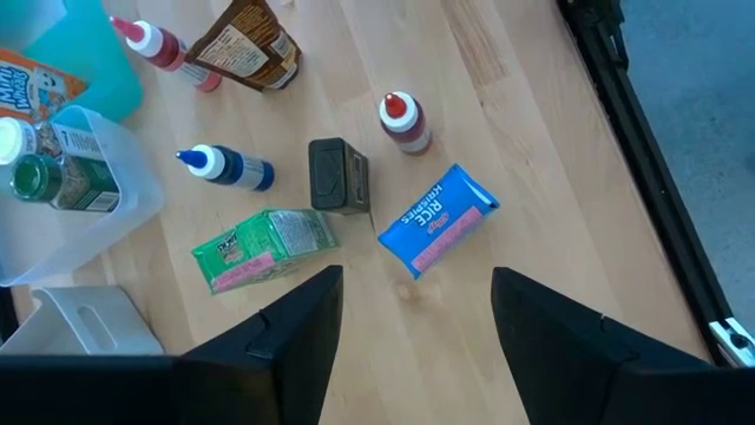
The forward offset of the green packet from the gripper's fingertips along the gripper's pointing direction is 152 mm.
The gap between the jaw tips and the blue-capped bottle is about 277 mm.
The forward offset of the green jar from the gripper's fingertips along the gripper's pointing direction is 248 mm.
